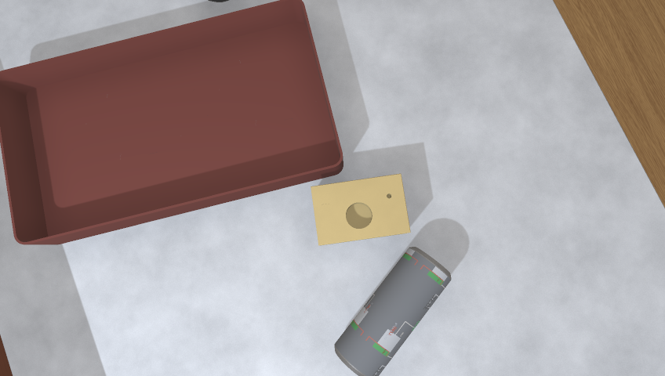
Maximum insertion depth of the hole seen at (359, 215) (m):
0.014 meters
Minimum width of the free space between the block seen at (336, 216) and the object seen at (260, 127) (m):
0.013 meters
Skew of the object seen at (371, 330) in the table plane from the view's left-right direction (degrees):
52°
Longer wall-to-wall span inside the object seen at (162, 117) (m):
0.343 meters
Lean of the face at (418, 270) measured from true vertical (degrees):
71°
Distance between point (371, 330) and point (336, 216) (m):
0.115 meters
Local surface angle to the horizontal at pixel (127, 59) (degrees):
89°
